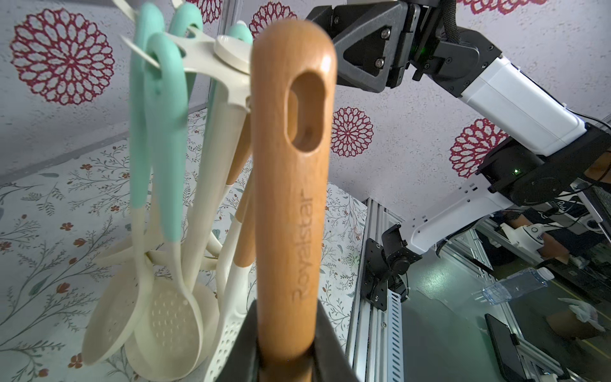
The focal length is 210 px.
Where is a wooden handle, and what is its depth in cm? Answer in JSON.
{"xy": [293, 61], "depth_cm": 4.6}
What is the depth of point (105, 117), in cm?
52.2
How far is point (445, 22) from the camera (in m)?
0.195
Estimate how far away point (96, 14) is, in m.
0.407
